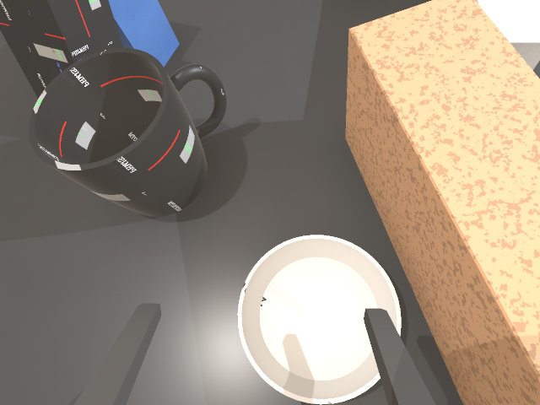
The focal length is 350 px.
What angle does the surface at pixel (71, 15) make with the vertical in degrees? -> 0
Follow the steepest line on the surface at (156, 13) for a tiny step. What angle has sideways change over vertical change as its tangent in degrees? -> 0
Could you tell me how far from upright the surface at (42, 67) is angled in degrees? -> 21
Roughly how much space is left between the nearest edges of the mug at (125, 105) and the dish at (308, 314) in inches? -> 3
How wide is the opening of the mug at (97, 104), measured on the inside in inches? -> 3
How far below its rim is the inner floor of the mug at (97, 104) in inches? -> 3
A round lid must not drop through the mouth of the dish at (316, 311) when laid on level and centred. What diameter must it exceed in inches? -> 4
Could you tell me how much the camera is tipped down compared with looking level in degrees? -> 64
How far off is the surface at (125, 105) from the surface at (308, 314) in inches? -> 8
